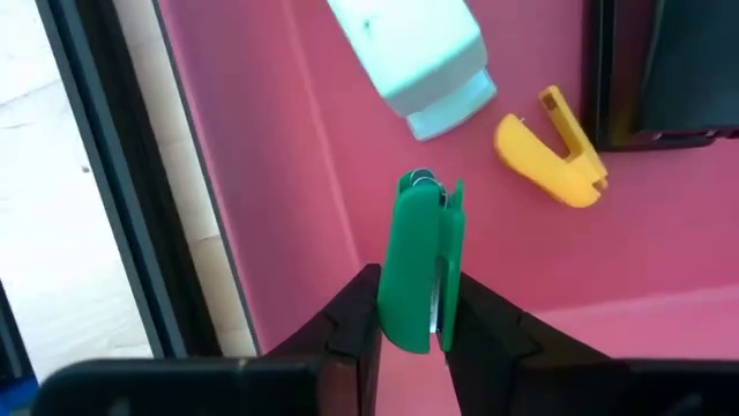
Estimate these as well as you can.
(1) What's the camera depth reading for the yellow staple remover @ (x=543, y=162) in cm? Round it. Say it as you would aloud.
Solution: twelve centimetres
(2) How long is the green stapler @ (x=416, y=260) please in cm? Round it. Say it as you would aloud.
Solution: four centimetres
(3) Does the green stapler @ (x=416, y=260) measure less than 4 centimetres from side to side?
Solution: yes
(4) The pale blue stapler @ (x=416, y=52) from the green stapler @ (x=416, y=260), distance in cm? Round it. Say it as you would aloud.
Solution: five centimetres
